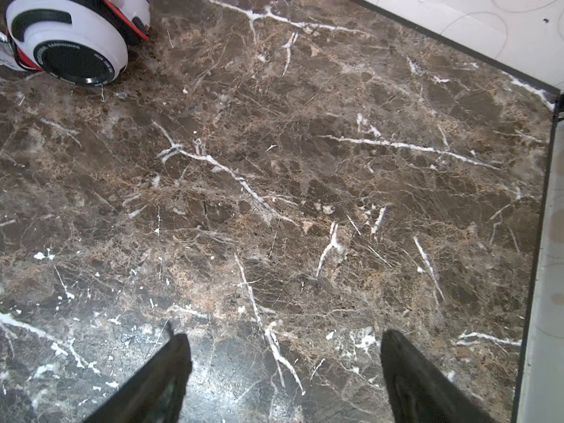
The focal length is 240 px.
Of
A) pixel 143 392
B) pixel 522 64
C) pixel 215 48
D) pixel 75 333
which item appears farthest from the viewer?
pixel 522 64

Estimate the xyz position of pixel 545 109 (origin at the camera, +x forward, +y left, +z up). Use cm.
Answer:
(36.9, -42.3, 15.3)

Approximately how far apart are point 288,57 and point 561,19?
0.39m

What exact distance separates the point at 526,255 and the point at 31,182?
652mm

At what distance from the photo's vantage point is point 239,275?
293 mm

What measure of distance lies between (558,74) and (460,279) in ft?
1.24

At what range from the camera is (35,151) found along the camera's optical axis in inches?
11.58

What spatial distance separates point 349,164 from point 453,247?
0.18 metres

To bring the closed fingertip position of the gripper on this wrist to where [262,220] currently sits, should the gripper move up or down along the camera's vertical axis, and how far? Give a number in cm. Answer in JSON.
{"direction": "up", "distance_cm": 3.8}

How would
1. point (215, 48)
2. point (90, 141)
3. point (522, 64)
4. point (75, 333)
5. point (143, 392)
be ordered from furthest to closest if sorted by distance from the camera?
1. point (522, 64)
2. point (215, 48)
3. point (90, 141)
4. point (75, 333)
5. point (143, 392)

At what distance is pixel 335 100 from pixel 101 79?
0.972 feet

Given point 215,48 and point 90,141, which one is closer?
point 90,141

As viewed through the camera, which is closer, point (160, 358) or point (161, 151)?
point (160, 358)

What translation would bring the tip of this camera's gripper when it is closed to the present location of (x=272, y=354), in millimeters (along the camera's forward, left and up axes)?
(188, 12, -109)

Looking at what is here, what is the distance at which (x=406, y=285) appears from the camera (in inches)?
12.11

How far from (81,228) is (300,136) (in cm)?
29.0

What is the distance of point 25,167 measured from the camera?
290 mm

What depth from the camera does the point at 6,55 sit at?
27.0 cm

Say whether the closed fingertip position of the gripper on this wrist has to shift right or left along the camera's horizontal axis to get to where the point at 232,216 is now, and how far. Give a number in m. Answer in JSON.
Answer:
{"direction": "left", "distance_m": 0.063}

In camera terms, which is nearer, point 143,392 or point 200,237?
point 143,392

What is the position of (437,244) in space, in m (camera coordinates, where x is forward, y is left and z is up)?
(0.320, -0.213, -0.042)

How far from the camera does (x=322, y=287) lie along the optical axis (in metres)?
0.30

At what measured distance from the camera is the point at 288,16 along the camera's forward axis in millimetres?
353

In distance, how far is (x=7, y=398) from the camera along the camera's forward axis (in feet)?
0.84

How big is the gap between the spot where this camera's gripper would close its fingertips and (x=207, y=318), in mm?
219

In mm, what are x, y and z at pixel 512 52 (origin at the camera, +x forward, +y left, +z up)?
(381, -382, 247)

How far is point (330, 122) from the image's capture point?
1.093 ft
